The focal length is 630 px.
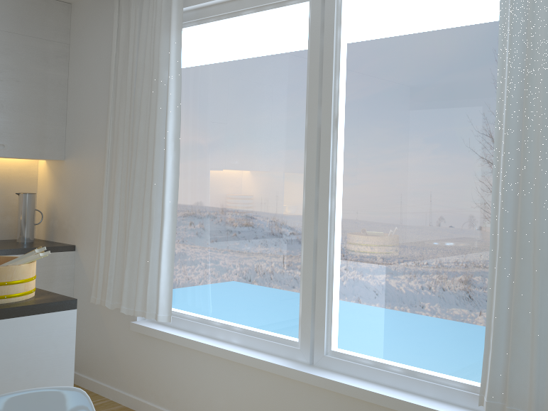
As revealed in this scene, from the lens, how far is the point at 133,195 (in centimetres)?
384

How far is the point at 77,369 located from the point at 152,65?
7.15 feet

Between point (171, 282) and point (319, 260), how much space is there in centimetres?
104

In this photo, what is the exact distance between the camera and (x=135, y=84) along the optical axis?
12.7 feet

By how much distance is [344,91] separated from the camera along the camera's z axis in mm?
3027

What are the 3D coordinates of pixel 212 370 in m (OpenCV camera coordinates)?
(-0.34, 0.91, 3.54)

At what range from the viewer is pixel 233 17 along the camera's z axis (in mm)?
3535

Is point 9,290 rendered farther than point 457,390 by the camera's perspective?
No

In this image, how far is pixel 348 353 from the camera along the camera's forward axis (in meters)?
3.01

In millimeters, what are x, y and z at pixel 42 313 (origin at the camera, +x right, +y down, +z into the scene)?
(-872, 405, 2440)

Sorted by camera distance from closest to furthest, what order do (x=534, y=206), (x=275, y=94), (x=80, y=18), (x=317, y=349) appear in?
(x=534, y=206), (x=317, y=349), (x=275, y=94), (x=80, y=18)

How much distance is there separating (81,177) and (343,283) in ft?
7.52

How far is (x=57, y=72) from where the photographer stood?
179 inches

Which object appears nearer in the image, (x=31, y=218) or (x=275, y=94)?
(x=275, y=94)

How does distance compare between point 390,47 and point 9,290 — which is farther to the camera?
point 390,47

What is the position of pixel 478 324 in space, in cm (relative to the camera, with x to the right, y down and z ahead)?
(84, 48, 258)

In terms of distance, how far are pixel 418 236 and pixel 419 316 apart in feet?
1.15

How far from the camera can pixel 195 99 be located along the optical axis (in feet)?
12.4

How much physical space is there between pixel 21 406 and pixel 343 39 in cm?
216

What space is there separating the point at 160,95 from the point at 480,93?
1.95 metres

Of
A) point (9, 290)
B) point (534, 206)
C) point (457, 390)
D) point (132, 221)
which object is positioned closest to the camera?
point (534, 206)

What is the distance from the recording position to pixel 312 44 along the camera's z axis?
3.12 m

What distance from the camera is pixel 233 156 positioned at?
11.7 ft
